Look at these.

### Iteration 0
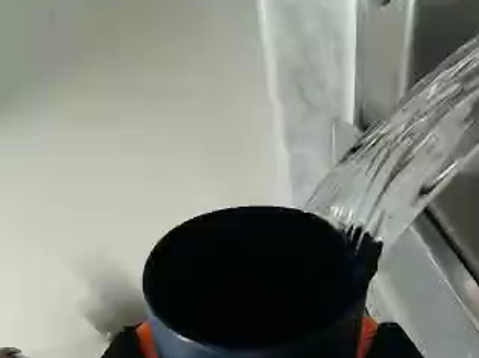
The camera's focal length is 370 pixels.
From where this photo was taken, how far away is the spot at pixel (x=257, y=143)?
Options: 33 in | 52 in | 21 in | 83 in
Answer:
21 in

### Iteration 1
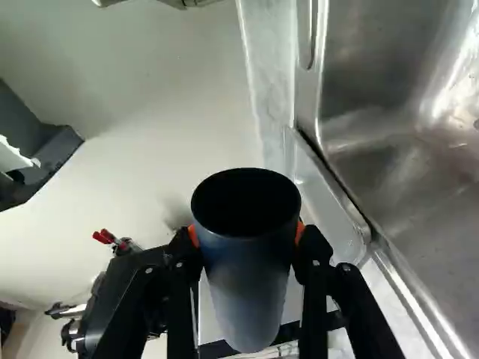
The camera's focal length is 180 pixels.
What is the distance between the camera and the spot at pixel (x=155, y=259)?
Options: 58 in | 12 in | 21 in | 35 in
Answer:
21 in
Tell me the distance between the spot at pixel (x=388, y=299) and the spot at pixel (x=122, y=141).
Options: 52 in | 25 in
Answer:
25 in
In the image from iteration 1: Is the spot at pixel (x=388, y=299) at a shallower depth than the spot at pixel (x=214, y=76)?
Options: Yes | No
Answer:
Yes
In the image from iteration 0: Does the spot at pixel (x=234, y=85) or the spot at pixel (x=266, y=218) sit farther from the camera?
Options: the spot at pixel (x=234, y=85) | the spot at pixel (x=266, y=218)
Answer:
the spot at pixel (x=234, y=85)
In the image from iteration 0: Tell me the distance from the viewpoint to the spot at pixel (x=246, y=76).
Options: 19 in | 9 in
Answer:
19 in
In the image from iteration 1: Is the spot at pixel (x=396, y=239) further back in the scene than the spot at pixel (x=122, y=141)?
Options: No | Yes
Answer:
No
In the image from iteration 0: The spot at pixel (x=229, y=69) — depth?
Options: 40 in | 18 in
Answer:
18 in
